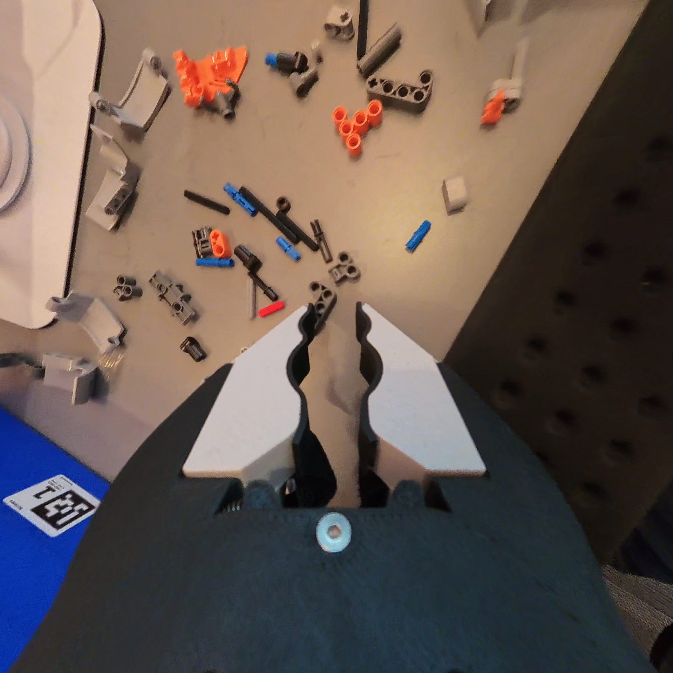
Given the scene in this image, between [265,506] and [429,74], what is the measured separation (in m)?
0.188

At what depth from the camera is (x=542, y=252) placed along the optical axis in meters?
0.120

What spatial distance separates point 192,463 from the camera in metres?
0.064

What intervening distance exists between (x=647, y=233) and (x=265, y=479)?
162 mm

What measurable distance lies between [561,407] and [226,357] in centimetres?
17.4

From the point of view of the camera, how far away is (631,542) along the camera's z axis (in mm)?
266

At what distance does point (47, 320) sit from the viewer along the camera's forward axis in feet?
0.664

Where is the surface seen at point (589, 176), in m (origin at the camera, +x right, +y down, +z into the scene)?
(0.103, -0.065, 0.115)

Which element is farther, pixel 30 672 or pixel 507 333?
pixel 507 333

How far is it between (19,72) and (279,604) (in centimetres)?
34.2

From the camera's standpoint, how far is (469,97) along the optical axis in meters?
0.139

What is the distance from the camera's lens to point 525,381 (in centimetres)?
12.2

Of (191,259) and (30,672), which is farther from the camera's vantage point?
(191,259)

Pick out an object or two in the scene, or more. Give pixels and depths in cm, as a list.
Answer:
- white tray (43, 218): 19.8 cm
- grey connector (345, 271): 15.2 cm
- blue box (33, 528): 15.2 cm
- grey table (382, 189): 15.1 cm
- dark grey short beam (325, 297): 15.6 cm
- black perforated board (564, 291): 11.7 cm

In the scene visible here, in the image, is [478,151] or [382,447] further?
[478,151]

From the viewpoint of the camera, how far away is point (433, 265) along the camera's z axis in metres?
0.147

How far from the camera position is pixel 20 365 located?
208mm

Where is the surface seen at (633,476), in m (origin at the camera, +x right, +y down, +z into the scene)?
(0.122, 0.057, 0.116)
